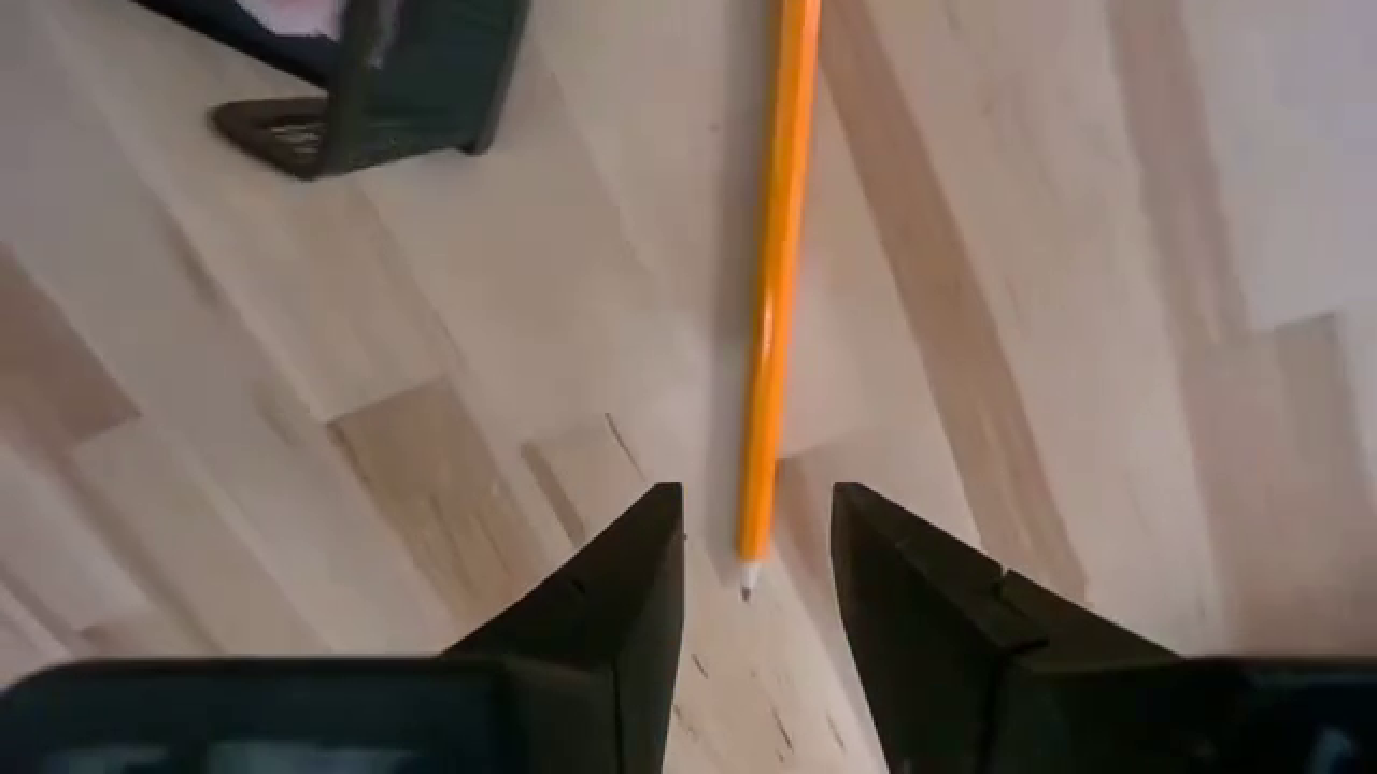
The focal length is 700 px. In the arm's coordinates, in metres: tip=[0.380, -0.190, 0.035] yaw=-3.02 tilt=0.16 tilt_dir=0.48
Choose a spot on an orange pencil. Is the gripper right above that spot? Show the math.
Orange pencil: at (769, 280)
Where the gripper would land: (782, 405)
Error right in the image ≈ -0.004 m
Error up in the image ≈ 0.026 m
Image right, in the arm's axes = (cos(yaw), sin(yaw)) = (cos(-3.02), sin(-3.02)) = (-0.993, -0.121)
Image up, in the arm's axes = (-sin(yaw), cos(yaw)) = (0.121, -0.993)
Move = error right × image right + error up × image up = -0.004 × (-0.993, -0.121) + 0.026 × (0.121, -0.993) = (0.007, -0.025) m
New position = tip + move = (0.380, -0.190) + (0.007, -0.025) = (0.387, -0.215) m
Length of the move = √(0.007² + (-0.025)²) = 0.026 m
Lined up (within 0.02 m)? 0.026 ≥ 0.02, so no
